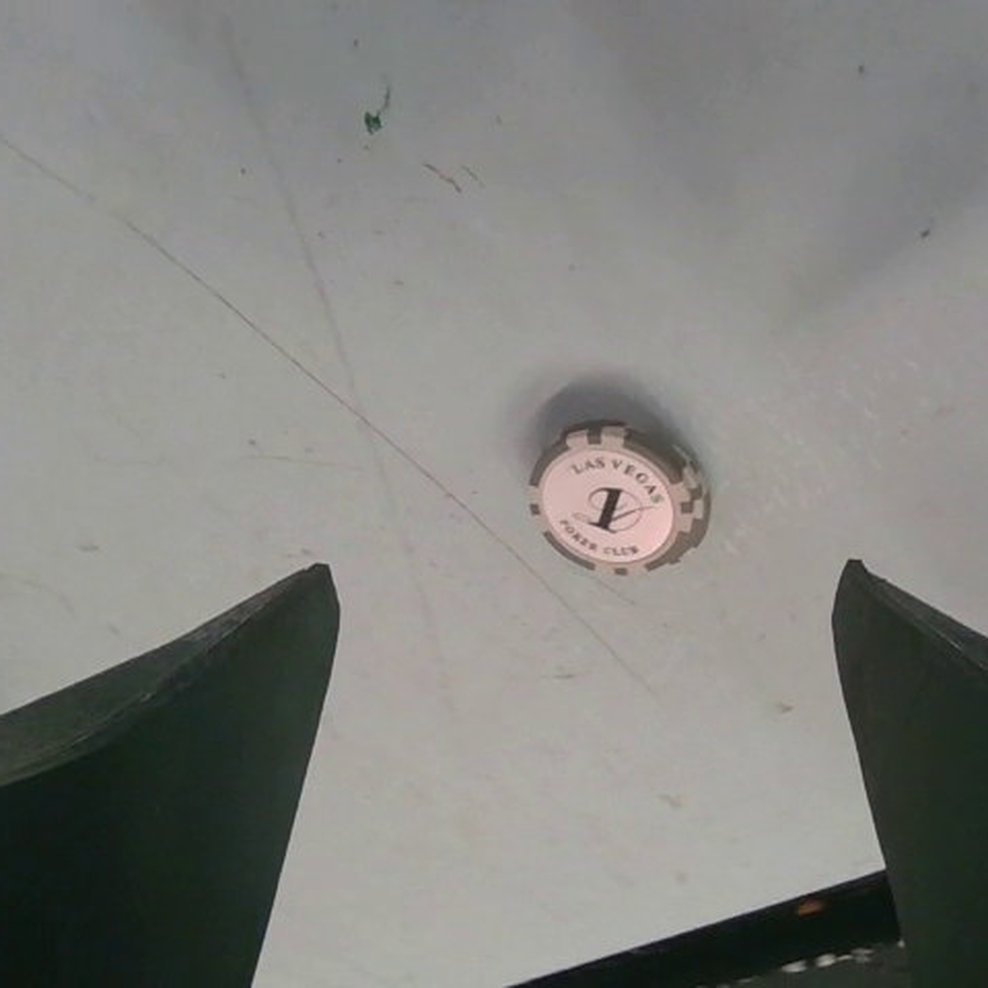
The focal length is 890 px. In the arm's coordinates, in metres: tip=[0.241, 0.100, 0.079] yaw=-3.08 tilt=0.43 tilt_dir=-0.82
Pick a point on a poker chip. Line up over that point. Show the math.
Poker chip: pixel (618, 484)
Going straight down, the gripper lands at: (670, 408)
Offset right in the picture ~ -0.010 m
Offset up in the picture ~ -0.016 m
Picture right, in the arm's axes = (cos(yaw), sin(yaw)) = (cos(-3.08), sin(-3.08)) = (-0.998, -0.062)
Picture up, in the arm's axes = (-sin(yaw), cos(yaw)) = (0.062, -0.998)
Move = offset right * picture right + offset up * picture up = -0.010 * (-0.998, -0.062) + (-0.016) * (0.062, -0.998) = (0.009, 0.017) m
Goal = tip + move = (0.241, 0.100) + (0.009, 0.017) = (0.250, 0.117) m
Length of the move = sqrt(0.009**2 + 0.017**2) = 0.019 m
Lined up already (within 0.02 m)? 0.019 < 0.02, so yes
